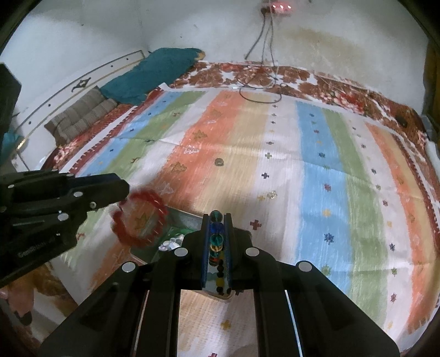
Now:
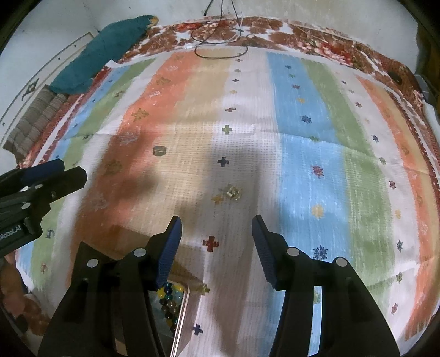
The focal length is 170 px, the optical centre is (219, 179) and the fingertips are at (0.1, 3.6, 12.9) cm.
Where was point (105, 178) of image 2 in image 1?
[171, 174]
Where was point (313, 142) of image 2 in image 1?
[325, 169]
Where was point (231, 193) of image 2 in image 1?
[270, 195]
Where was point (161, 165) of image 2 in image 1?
[220, 172]
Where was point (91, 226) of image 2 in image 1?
[156, 204]
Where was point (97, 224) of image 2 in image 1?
[162, 203]
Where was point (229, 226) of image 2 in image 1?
[268, 215]
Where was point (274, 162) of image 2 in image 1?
[299, 179]
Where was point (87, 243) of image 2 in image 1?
[148, 217]
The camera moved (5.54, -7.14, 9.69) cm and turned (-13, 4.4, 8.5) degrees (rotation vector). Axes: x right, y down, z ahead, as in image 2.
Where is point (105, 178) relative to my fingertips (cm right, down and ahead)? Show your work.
Match in image 1: (171, 174)
Lens distortion: too large to triangulate
Depth by eye ≈ 24.1 cm
Right of the camera ≈ -19.3 cm
Down from the camera ≈ -0.1 cm
Offset = (right, down, depth) - fingertips = (-19.3, -0.1, 24.1) - (0.1, 3.6, 12.9) = (-19.4, -3.7, 11.2) cm
Between the fingers? no
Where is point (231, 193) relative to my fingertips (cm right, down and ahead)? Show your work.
Match in image 1: (270, 195)
Lens distortion: small
With the camera's turn undone = (270, 195) rotated by (13, -4.4, -8.5) degrees = (255, 150)
Shift in y = 150 - 193 = -43 px
Pixels from centre = 150 - 179 = -29 px
Depth = (focal length * move down - pixels from centre * move ahead) / shift = (170 * (-7.14) - (-29) * 9.69) / (-43) = (-1213.8 - (-281.01)) / (-43) = -932.79 / (-43) = 21.7 cm
Right of the camera = (x - centre x) * depth / focal length = (231 - 219) * 21.7 / 170 = 1.5 cm
Down from the camera = (y - centre y) * depth / focal length = (193 - 179) * 21.7 / 170 = 1.8 cm
Offset = (right, down, depth) - fingertips = (1.5, 1.8, 21.7) - (0.1, 3.6, 12.9) = (1.4, -1.8, 8.8) cm
Between the fingers? no
